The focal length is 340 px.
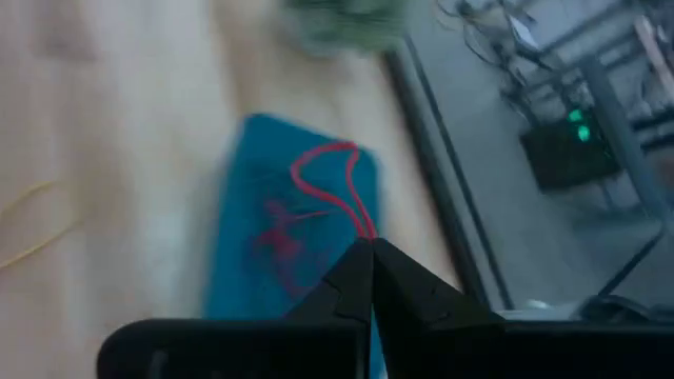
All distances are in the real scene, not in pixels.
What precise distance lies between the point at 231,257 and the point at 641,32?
10.920 feet

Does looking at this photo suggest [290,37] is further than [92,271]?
Yes

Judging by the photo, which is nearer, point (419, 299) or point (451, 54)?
point (419, 299)

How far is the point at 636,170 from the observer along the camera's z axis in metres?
2.286

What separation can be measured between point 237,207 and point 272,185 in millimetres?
37

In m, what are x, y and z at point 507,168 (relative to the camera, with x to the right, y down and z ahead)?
(1.175, -0.160, 2.359)

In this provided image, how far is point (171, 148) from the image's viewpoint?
271 millimetres

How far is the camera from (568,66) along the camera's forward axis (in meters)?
2.619

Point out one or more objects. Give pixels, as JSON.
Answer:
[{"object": "red rubber band", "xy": [329, 176]}]

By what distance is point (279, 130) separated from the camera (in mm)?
266

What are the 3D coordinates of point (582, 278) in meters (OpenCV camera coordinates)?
(1.808, 0.635, 2.495)

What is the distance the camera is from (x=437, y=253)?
41.0cm

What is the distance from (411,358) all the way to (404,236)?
0.328 metres

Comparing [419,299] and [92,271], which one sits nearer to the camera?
[419,299]

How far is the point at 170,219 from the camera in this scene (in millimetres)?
255

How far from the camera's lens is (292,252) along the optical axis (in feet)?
0.979

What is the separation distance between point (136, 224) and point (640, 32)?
3.378m

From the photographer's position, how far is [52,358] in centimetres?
19.7
